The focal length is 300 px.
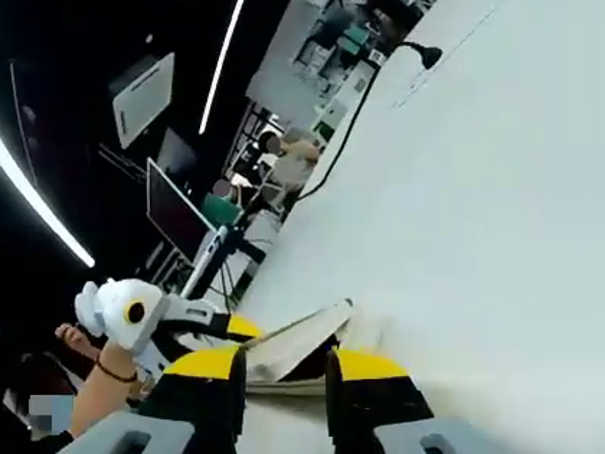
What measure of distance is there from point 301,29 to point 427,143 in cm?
520.9

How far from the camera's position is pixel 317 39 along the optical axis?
3304mm

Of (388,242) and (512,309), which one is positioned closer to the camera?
(512,309)

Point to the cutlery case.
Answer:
(300, 352)

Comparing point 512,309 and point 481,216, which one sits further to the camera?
point 481,216

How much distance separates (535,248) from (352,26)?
384.6 cm

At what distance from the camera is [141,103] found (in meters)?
2.709

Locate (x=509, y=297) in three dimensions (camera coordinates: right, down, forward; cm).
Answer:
(7.6, 2.7, 9.1)

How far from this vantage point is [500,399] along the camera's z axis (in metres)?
0.069

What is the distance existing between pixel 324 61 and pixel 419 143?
5.084 meters

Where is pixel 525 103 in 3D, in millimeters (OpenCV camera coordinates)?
(131, -69, 131)

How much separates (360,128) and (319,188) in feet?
0.480

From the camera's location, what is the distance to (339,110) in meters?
3.147

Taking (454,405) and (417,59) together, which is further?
(417,59)

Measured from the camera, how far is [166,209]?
75.0cm

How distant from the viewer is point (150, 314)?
0.279 metres

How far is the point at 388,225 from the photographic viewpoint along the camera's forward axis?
0.224 metres

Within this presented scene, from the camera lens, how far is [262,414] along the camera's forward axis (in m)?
0.205
